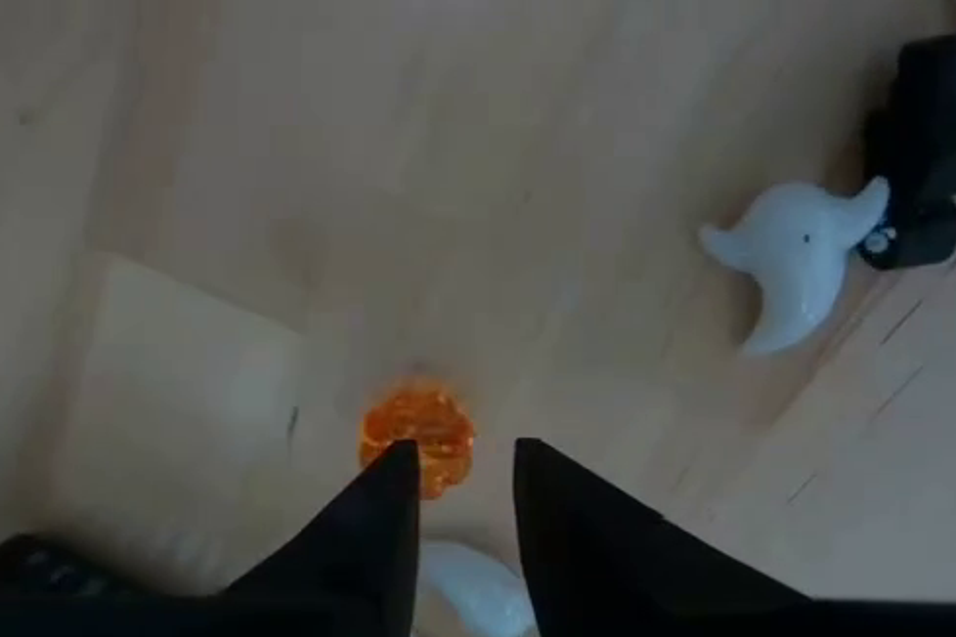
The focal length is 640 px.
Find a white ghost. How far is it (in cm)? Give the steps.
Pixel: (788, 245)
Endpoints: (783, 185), (831, 307)
Size in the image = sqrt((831 - 783)**2 + (307 - 185)**2) = 131 px
Physical size ~ 2.2 cm
Distance from the camera = focal length * physical size / size in the image = 640 * 2.2 / 131 = 10.7 cm
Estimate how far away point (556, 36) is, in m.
0.102
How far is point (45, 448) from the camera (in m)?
0.142
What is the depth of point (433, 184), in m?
0.113
